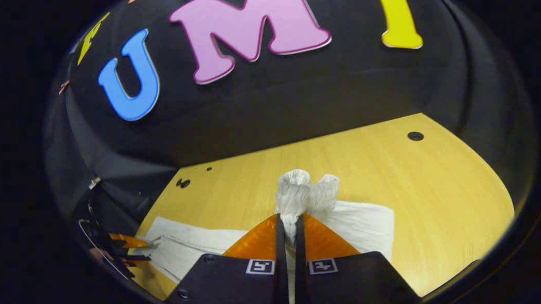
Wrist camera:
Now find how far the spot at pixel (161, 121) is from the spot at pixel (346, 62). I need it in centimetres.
Looks like 58.6 centimeters.
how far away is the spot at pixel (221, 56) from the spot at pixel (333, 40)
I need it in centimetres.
Roughly 27.2 centimeters in a straight line.
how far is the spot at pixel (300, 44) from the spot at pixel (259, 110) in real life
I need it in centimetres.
That's roughly 22.9 centimeters.
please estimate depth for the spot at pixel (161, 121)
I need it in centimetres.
Around 45.9 centimeters.
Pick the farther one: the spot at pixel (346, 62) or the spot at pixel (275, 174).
The spot at pixel (275, 174), I'd say.
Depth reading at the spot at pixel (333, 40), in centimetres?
About 28.4 centimeters from the camera.
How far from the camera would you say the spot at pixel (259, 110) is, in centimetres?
Roughly 44.7 centimeters.
